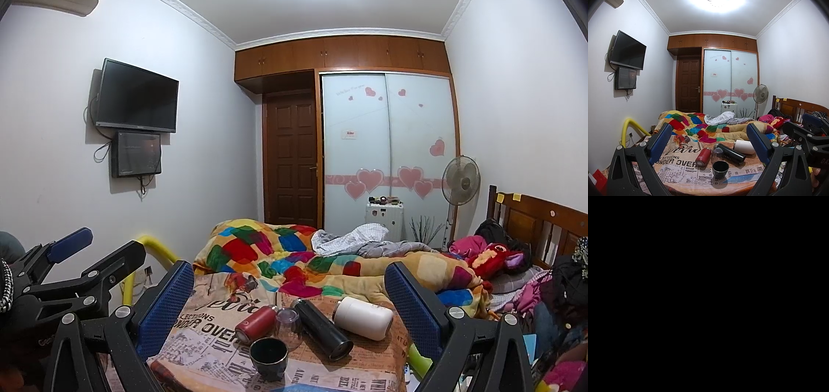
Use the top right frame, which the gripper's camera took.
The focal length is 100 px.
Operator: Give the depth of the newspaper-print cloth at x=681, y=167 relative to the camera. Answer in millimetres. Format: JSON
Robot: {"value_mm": 403}
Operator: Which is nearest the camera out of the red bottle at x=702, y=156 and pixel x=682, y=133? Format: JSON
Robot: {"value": "red bottle at x=702, y=156"}
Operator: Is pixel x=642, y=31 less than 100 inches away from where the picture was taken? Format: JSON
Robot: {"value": true}
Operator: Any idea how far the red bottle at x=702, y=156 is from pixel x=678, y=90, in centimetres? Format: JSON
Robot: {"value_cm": 281.8}
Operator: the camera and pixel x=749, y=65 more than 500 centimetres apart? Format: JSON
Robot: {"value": false}
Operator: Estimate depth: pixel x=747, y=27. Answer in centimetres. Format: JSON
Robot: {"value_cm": 179.2}
